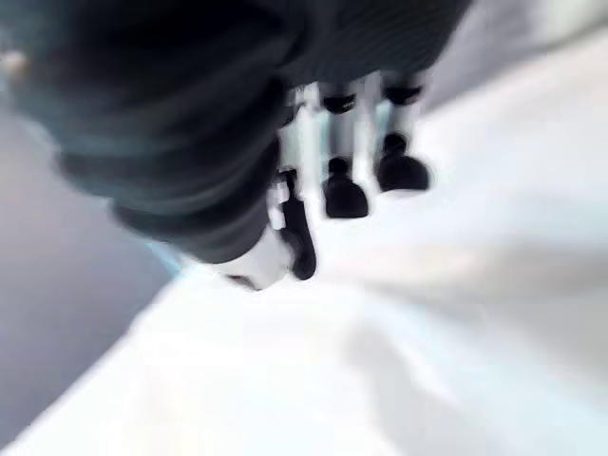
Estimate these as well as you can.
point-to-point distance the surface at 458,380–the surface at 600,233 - 138 mm.
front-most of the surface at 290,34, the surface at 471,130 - The surface at 290,34.
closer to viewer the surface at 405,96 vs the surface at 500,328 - The surface at 405,96.
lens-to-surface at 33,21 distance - 43 mm.
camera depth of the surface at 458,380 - 180 mm.
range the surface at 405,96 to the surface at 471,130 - 303 mm.
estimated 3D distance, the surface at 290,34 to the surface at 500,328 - 207 mm.
